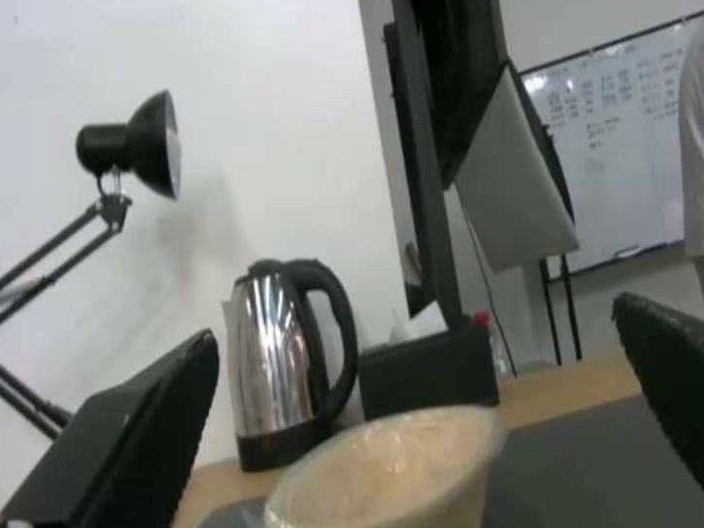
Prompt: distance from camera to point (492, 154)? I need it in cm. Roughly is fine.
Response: 183 cm.

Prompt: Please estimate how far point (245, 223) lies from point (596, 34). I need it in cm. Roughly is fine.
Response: 253 cm.

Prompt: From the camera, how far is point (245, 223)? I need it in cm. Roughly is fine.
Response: 88 cm.

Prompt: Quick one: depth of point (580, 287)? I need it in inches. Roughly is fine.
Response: 104 in.

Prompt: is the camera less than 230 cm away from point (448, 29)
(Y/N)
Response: Y.

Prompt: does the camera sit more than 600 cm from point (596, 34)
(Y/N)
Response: N.

